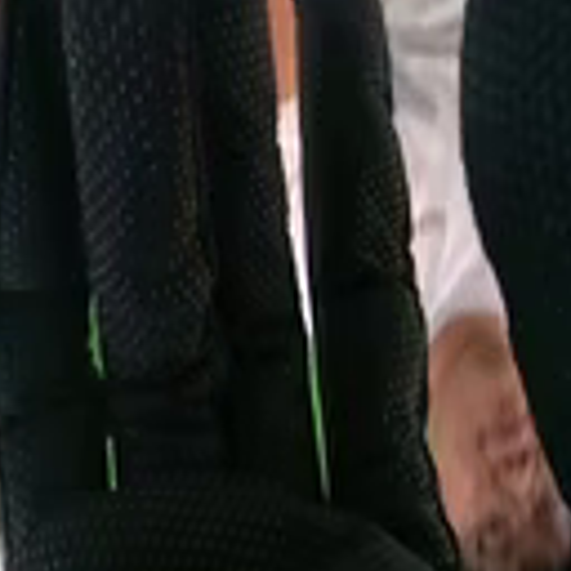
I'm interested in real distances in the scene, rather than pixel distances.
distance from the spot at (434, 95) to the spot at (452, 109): 2.5 centimeters
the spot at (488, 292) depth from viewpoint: 72.0 centimeters
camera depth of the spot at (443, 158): 67.9 centimeters
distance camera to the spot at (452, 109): 66.6 centimeters
